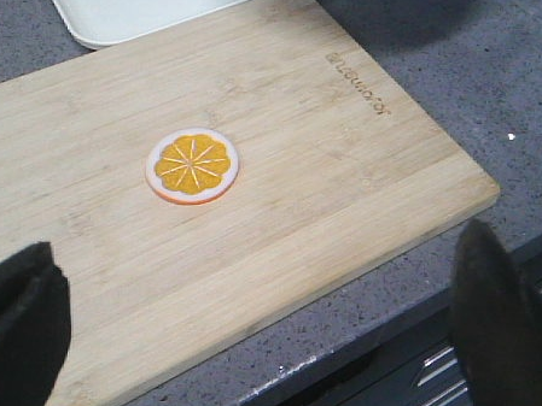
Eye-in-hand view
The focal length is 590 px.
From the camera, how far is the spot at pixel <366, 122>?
38.8 cm
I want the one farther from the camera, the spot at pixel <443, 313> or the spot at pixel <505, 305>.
The spot at pixel <443, 313>
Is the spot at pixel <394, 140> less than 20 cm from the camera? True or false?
False
